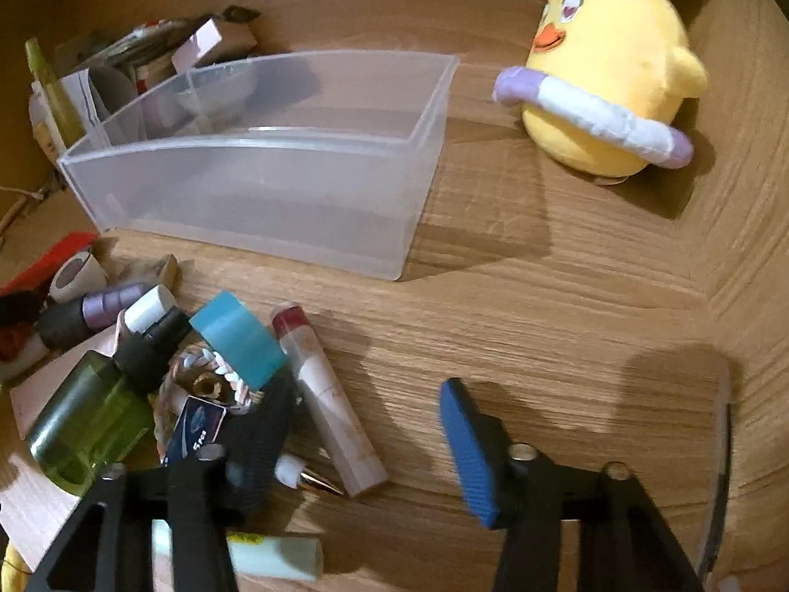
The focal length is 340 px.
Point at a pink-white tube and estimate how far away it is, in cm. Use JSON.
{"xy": [328, 405], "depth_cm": 11.5}
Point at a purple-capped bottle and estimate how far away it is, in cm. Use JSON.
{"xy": [100, 306], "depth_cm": 14.2}
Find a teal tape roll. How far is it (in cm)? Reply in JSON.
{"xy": [237, 339], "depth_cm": 11.2}
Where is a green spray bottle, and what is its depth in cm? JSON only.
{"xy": [89, 416], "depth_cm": 9.3}
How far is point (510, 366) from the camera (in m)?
0.13
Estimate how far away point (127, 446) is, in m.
0.11
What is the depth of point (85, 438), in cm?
9.1
